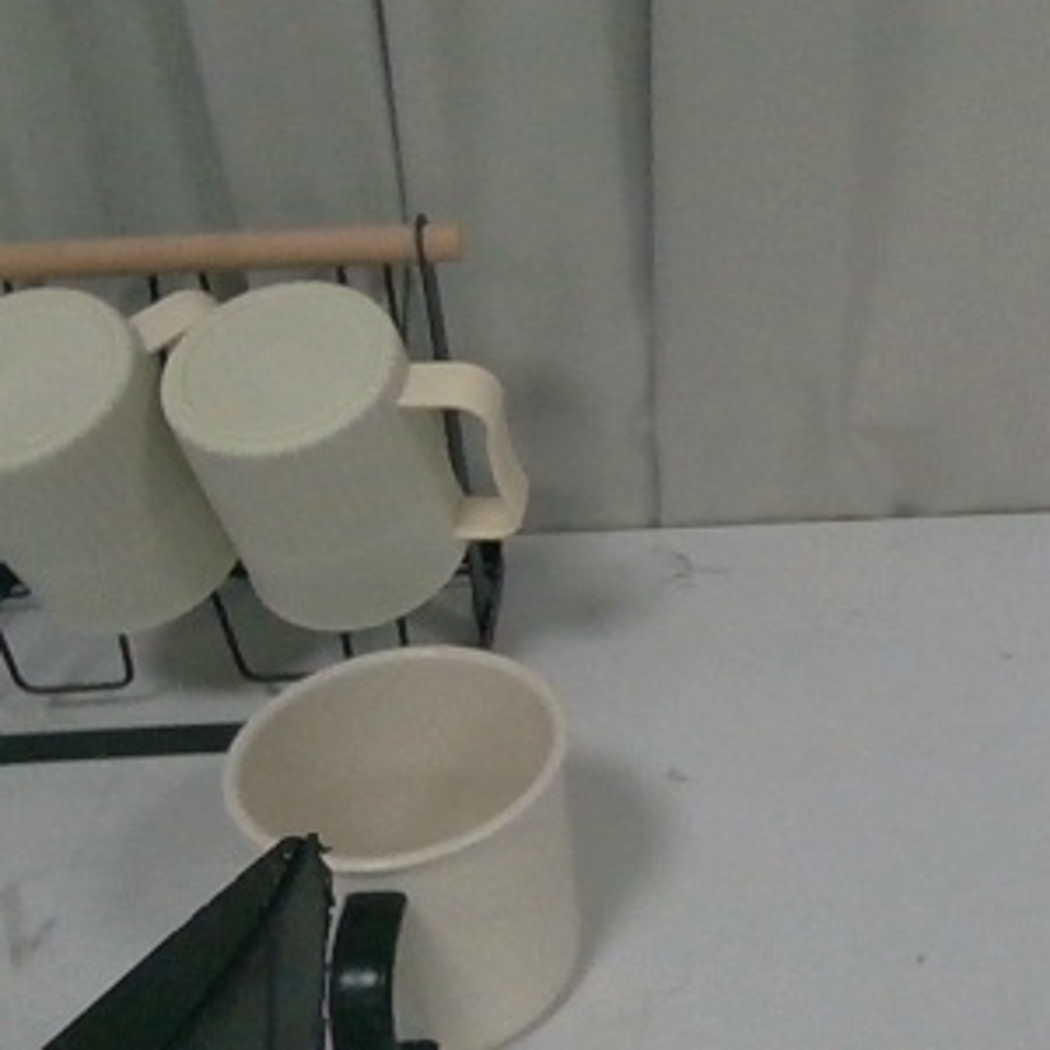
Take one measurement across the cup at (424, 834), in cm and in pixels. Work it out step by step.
True span ≈ 11.9 cm
Edge pixels: (352, 658), (507, 1037)
Span in pixels = √((507 - 352)² + (1037 - 658)²) = 409 px
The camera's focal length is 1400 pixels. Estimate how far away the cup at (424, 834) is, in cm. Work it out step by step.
Distance from the camera = focal length × true span / span in pixels = 1400 × 11.9 / 409 = 40.7 cm
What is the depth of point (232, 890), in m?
0.090
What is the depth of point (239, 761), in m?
0.379
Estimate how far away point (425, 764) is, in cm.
44.0
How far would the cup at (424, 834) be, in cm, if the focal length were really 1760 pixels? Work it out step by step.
Distance from the camera = focal length × true span / span in pixels = 1760 × 11.9 / 409 = 51.2 cm
